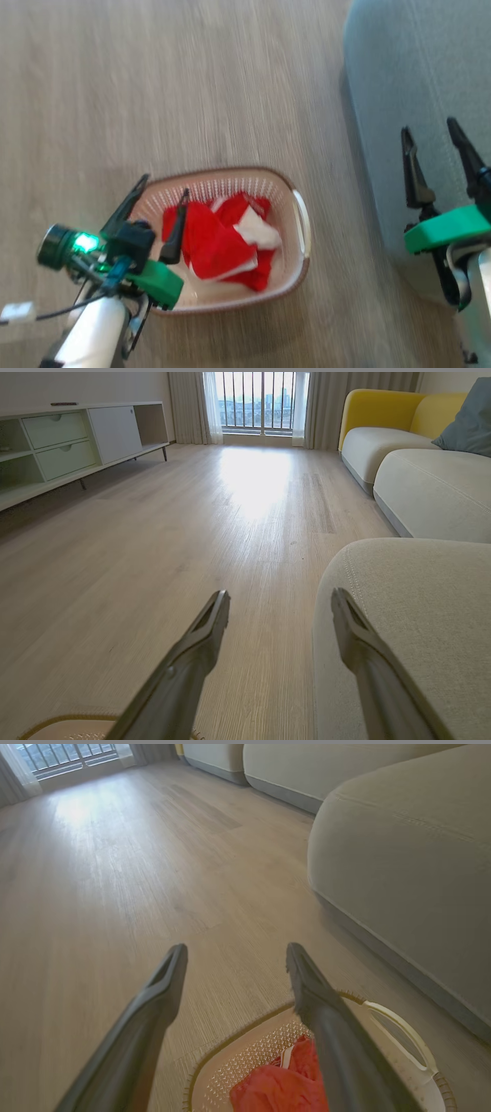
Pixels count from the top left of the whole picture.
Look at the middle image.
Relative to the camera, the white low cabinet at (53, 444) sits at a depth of 1.36 metres.
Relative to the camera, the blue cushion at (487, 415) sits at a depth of 1.12 metres.
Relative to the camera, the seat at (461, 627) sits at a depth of 0.24 metres.
